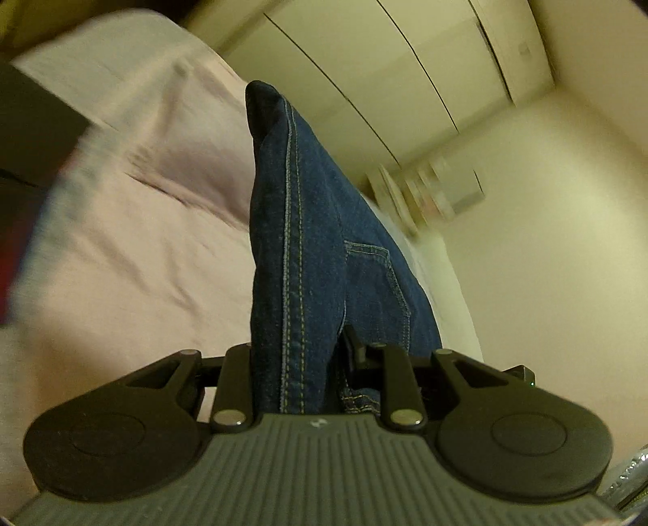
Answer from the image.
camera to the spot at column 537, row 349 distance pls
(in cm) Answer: 139.9
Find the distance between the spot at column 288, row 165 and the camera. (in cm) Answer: 12.3
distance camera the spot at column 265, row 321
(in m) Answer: 0.095
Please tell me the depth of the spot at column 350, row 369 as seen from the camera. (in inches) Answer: 3.8
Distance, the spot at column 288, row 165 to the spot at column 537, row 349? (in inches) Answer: 74.0
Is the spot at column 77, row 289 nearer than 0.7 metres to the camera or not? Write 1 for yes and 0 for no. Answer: 1
